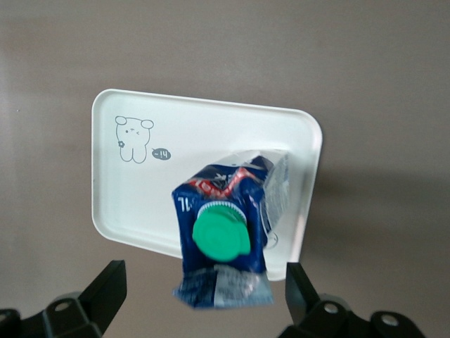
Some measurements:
1. For my lab report, what is the width of the green cap at pixel (221, 237) (m)? Digits only.
0.033
2. Which has more distance from the camera: the green cap at pixel (221, 237) or the tray at pixel (153, 140)?
tray
